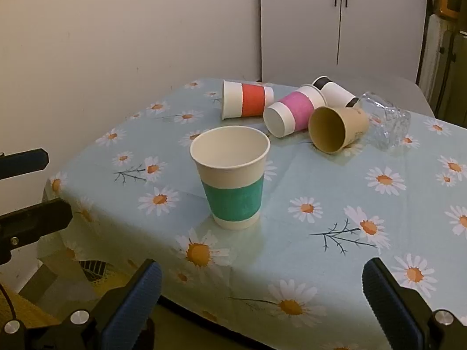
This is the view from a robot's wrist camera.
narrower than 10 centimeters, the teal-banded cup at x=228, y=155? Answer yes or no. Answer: yes
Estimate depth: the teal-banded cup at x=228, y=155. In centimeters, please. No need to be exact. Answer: From where the picture was taken, the teal-banded cup at x=228, y=155 is about 27 centimeters away.
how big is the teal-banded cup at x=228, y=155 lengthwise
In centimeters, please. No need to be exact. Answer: Along its longest axis, the teal-banded cup at x=228, y=155 measures 10 centimeters.
